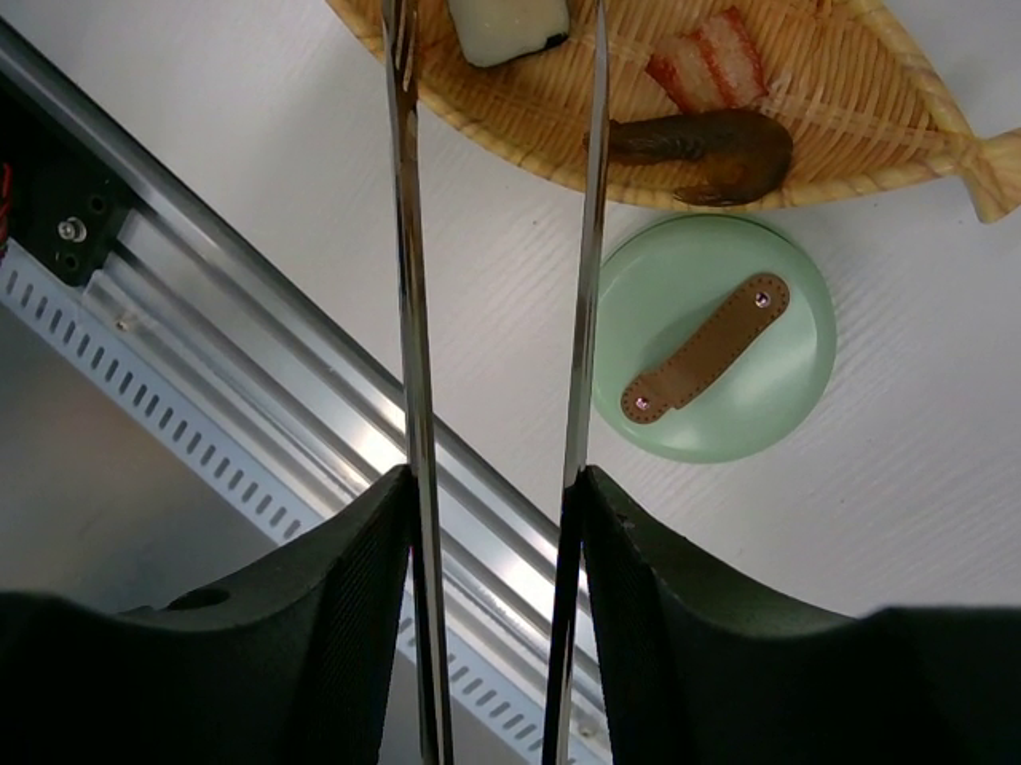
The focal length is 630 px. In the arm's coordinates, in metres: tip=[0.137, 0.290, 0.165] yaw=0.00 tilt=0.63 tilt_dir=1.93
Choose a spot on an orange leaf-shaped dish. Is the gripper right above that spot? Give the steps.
Orange leaf-shaped dish: pixel (862, 80)
Going straight down, the gripper lands at: (576, 342)
Gap right in the picture ≈ 0.097 m
Gap up in the picture ≈ 0.103 m
Picture right, in the arm's axes = (cos(yaw), sin(yaw)) = (cos(0.00), sin(0.00)) = (1.000, 0.000)
Picture up, in the arm's axes = (-sin(yaw), cos(yaw)) = (0.000, 1.000)
Move = gap right × picture right + gap up × picture up = 0.097 × (1.000, 0.000) + 0.103 × (0.000, 1.000) = (0.097, 0.103) m
New position = tip + move = (0.137, 0.290) + (0.097, 0.103) = (0.234, 0.393) m
Length of the move = √(0.097² + 0.103²) = 0.141 m
Lined up (within 0.02 m)? 0.141 ≥ 0.02, so no
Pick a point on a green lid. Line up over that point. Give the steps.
Green lid: pixel (715, 338)
Going straight down, the gripper lands at: (576, 342)
Gap right in the picture ≈ 0.058 m
Gap up in the picture ≈ 0.012 m
Picture right, in the arm's axes = (cos(yaw), sin(yaw)) = (cos(0.00), sin(0.00)) = (1.000, 0.000)
Picture up, in the arm's axes = (-sin(yaw), cos(yaw)) = (0.000, 1.000)
Move = gap right × picture right + gap up × picture up = 0.058 × (1.000, 0.000) + 0.012 × (0.000, 1.000) = (0.058, 0.012) m
New position = tip + move = (0.137, 0.290) + (0.058, 0.012) = (0.195, 0.302) m
Length of the move = √(0.058² + 0.012²) = 0.059 m
Lined up before moving (within 0.02 m)? 0.059 ≥ 0.02, so no
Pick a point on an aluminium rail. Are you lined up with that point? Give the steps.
Aluminium rail: pixel (240, 319)
Going straight down, the gripper lands at: (576, 342)
Gap right in the picture ≈ -0.182 m
Gap up in the picture ≈ -0.001 m
Picture right, in the arm's axes = (cos(yaw), sin(yaw)) = (cos(0.00), sin(0.00)) = (1.000, 0.000)
Picture up, in the arm's axes = (-sin(yaw), cos(yaw)) = (0.000, 1.000)
Move = gap right × picture right + gap up × picture up = -0.182 × (1.000, 0.000) + (-0.001) × (0.000, 1.000) = (-0.182, -0.001) m
New position = tip + move = (0.137, 0.290) + (-0.182, -0.001) = (-0.045, 0.289) m
Length of the move = √((-0.182)² + (-0.001)²) = 0.182 m
Lined up (within 0.02 m)? 0.182 ≥ 0.02, so no
